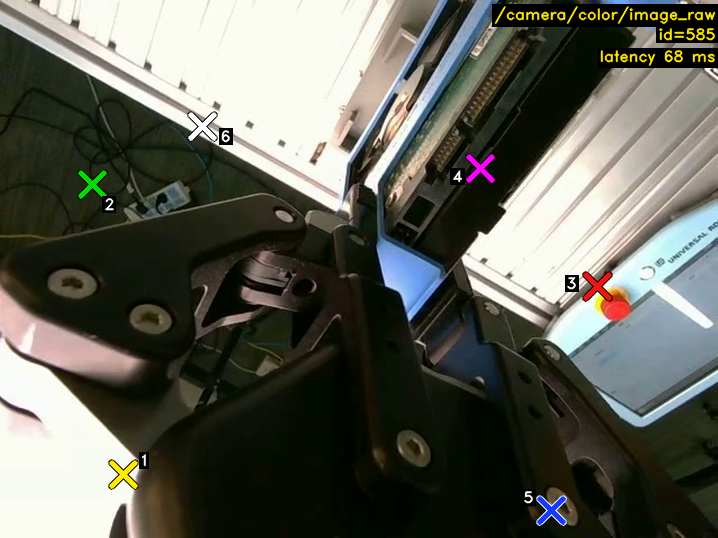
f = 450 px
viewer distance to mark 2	143.1cm.
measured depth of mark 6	49.1cm.
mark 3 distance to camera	52.0cm.
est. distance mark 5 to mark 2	165.6cm.
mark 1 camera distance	6.3cm.
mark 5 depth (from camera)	7.0cm.
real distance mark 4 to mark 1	10.8cm.
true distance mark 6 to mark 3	49.1cm.
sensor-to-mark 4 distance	12.4cm.
